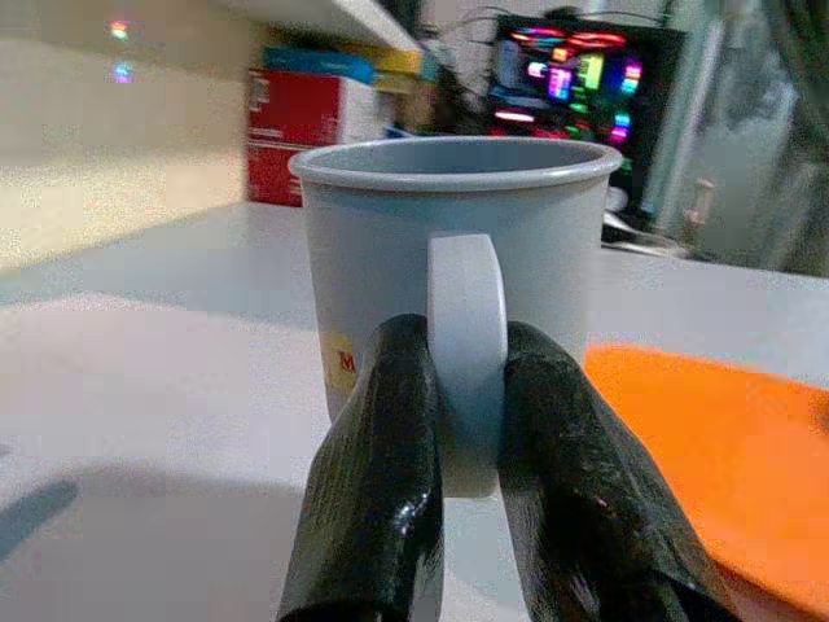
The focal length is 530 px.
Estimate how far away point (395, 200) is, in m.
0.105
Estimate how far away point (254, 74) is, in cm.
80.3
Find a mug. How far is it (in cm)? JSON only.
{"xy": [468, 232], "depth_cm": 10.3}
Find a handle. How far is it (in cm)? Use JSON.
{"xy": [468, 307], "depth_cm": 8.2}
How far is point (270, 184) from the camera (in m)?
0.840
